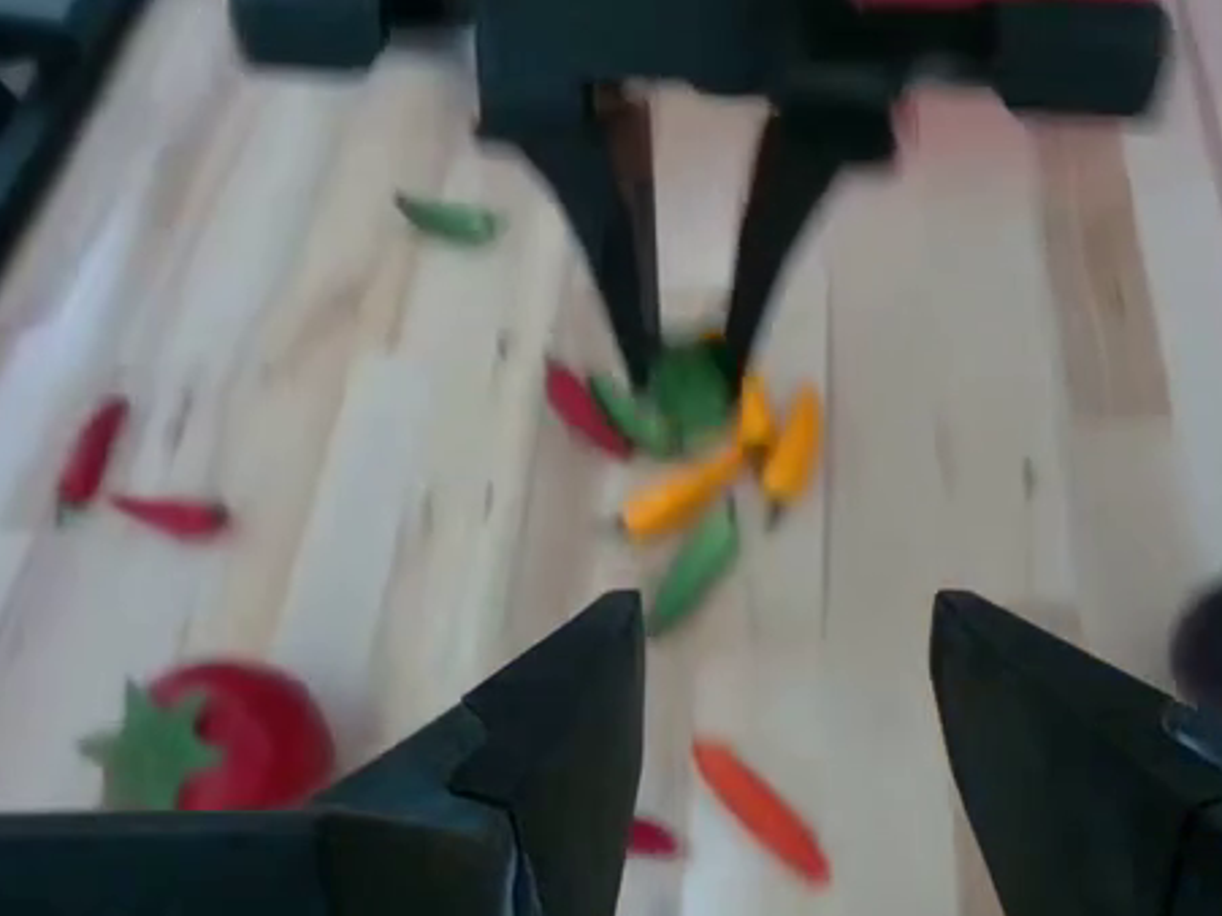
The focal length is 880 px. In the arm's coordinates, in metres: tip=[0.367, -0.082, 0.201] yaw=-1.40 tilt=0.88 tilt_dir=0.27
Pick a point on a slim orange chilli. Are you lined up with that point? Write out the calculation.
Slim orange chilli: at (743, 789)
Where the gripper would land if lowered vertically: (817, 856)
Gap right in the image ≈ -0.023 m
Gap up in the image ≈ 0.019 m
Image right, in the arm's axes = (cos(yaw), sin(yaw)) = (cos(-1.40), sin(-1.40)) = (0.170, -0.985)
Image up, in the arm's axes = (-sin(yaw), cos(yaw)) = (0.985, 0.170)
Move = gap right × image right + gap up × image up = -0.023 × (0.170, -0.985) + 0.019 × (0.985, 0.170) = (0.015, 0.026) m
Goal = tip + move = (0.367, -0.082) + (0.015, 0.026) = (0.382, -0.056) m
Length of the move = √(0.015² + 0.026²) = 0.030 m
Lined up (within 0.02 m)? 0.030 ≥ 0.02, so no
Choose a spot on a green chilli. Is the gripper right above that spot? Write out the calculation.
Green chilli: at (456, 220)
Where the gripper would land if lowered vertically: (817, 856)
Gap right in the image ≈ -0.160 m
Gap up in the image ≈ 0.291 m
Image right, in the arm's axes = (cos(yaw), sin(yaw)) = (cos(-1.40), sin(-1.40)) = (0.170, -0.985)
Image up, in the arm's axes = (-sin(yaw), cos(yaw)) = (0.985, 0.170)
Move = gap right × image right + gap up × image up = -0.160 × (0.170, -0.985) + 0.291 × (0.985, 0.170) = (0.259, 0.207) m
Goal = tip + move = (0.367, -0.082) + (0.259, 0.207) = (0.626, 0.125) m
Length of the move = √(0.259² + 0.207²) = 0.332 m
Lined up (within 0.02 m)? 0.332 ≥ 0.02, so no
